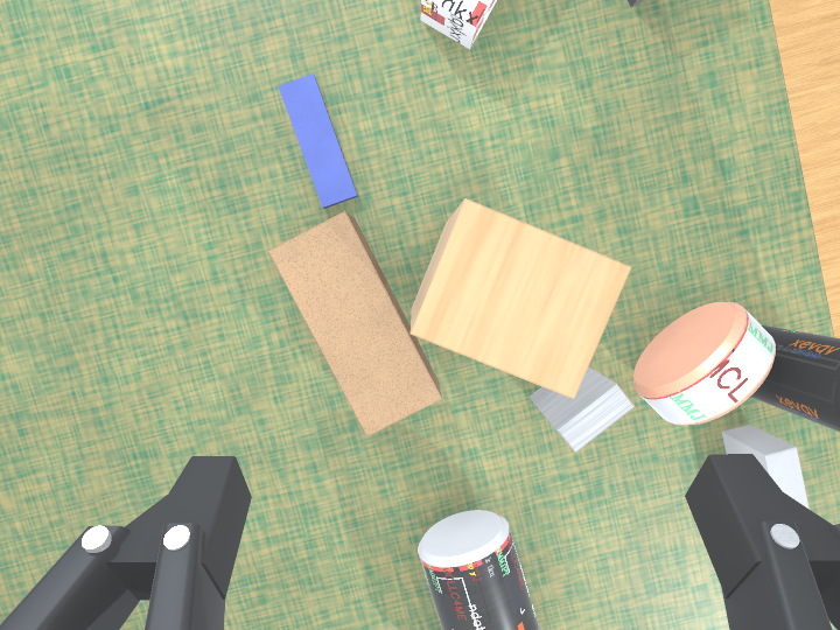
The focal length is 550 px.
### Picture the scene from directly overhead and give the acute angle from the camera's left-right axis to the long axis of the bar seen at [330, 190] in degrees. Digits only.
70

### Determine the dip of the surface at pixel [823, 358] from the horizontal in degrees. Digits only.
90

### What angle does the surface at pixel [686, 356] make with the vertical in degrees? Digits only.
0

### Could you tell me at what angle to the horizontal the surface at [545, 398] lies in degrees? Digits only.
90

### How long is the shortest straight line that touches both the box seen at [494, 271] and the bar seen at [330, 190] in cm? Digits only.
6.5

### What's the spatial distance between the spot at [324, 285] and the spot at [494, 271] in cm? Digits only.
13.1

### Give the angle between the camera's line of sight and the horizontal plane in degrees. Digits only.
85

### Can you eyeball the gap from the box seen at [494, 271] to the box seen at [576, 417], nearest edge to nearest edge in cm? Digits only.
3.4

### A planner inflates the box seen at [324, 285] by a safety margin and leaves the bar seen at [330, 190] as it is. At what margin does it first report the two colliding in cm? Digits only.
1.4

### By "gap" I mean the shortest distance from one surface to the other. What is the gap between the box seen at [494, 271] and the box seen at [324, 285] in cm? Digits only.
0.7

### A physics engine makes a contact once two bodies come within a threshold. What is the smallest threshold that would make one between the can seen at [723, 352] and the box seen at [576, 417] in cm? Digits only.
1.9

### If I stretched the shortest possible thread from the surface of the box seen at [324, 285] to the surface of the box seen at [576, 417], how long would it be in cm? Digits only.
6.8

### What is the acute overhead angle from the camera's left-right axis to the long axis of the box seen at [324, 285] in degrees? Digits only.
63

